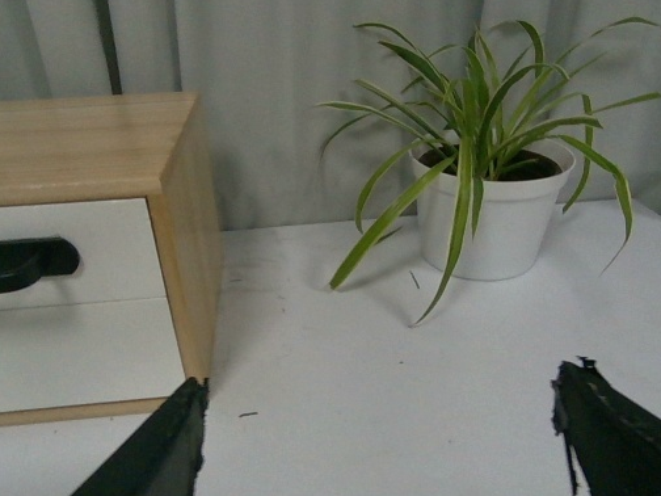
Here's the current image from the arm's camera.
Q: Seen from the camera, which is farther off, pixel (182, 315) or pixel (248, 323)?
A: Between pixel (182, 315) and pixel (248, 323), the object deeper in the scene is pixel (248, 323).
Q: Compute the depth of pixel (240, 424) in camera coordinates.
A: The estimated depth of pixel (240, 424) from the camera is 16.8in.
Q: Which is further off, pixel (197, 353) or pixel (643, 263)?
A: Out of pixel (197, 353) and pixel (643, 263), the one further from the camera is pixel (643, 263).
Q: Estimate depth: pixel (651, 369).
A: From where the picture was taken, pixel (651, 369) is about 18.8in away.
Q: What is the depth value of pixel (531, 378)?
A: Relative to the camera, pixel (531, 378) sits at a depth of 18.5in.
